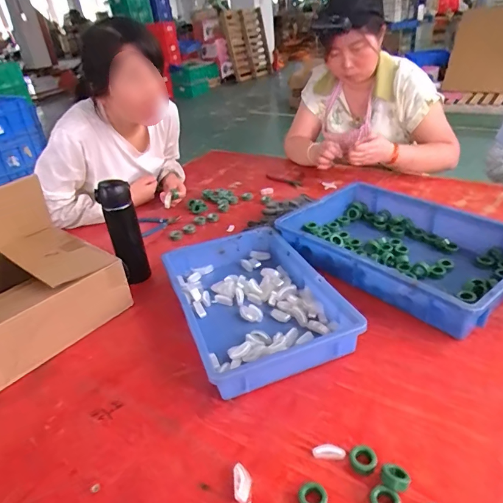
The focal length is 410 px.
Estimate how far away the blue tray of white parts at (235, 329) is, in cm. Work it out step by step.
Opposite edges: (207, 378), (366, 319)
Physical size ≈ 30.2 cm
Size in the image = √((366 - 207)² + (378 - 319)²) = 170 px
Distance from the camera = focal length × physical size / size in the image = 410 × 30.2 / 170 = 72.8 cm
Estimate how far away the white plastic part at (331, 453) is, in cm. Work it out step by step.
Opposite edges: (311, 450), (346, 453)
Physical size ≈ 4.2 cm
Size in the image = √((346 - 311)² + (453 - 450)²) = 35 px
Distance from the camera = focal length × physical size / size in the image = 410 × 4.2 / 35 = 49.2 cm
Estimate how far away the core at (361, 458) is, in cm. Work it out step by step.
Opposite edges: (363, 444), (363, 475)
Physical size ≈ 3.5 cm
Size in the image = 475 - 444 = 31 px
Distance from the camera = focal length × physical size / size in the image = 410 × 3.5 / 31 = 46.3 cm
